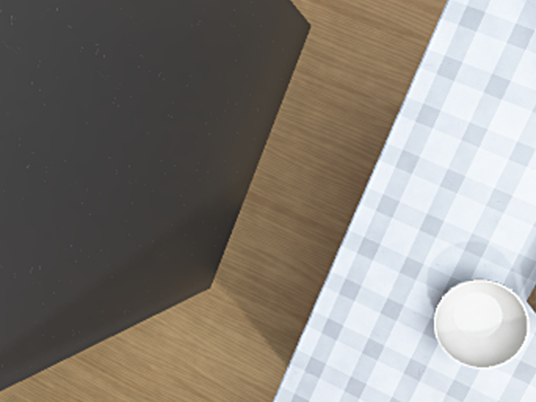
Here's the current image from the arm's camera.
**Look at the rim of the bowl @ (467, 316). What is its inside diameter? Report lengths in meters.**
0.08

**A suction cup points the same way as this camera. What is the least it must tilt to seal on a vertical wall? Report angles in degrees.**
72

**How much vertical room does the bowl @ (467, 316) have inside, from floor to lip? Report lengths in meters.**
0.04

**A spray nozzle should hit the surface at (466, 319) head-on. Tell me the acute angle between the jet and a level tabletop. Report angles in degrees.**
90

